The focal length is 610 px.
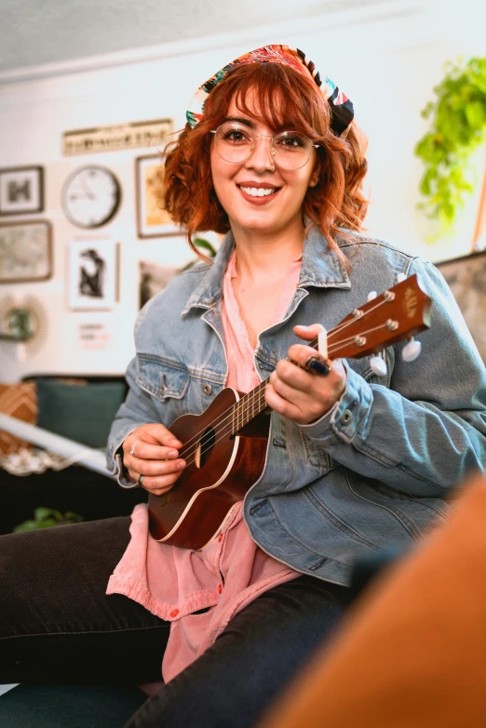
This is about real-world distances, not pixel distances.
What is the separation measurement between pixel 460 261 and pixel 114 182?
2.73 metres

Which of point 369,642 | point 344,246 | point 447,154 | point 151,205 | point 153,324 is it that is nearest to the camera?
point 369,642

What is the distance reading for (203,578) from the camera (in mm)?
1193

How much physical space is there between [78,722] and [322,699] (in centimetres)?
85

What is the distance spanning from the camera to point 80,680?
1.18 m

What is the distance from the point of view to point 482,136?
2922mm

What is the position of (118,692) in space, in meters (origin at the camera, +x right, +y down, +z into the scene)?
(-0.24, 0.63, 1.18)

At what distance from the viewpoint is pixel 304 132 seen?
121 centimetres

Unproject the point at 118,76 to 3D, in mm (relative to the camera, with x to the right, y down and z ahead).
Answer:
(-798, -1846, 3936)

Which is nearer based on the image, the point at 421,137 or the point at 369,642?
the point at 369,642

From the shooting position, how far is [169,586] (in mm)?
1190

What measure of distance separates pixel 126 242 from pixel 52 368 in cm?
102

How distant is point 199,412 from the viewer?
4.32 feet

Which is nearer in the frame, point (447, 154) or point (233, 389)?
point (233, 389)

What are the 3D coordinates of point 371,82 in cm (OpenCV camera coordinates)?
(71, -156, 338)

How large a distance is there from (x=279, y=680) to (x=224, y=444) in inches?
16.6

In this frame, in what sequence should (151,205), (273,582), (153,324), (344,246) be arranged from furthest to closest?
(151,205), (153,324), (344,246), (273,582)

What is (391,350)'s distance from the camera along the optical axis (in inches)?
42.4

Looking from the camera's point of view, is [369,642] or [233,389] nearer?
[369,642]

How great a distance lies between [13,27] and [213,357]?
3120 mm

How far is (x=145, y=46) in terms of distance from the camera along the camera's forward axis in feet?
12.3

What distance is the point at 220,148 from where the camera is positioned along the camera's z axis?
1279 mm

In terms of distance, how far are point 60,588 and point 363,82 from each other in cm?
317
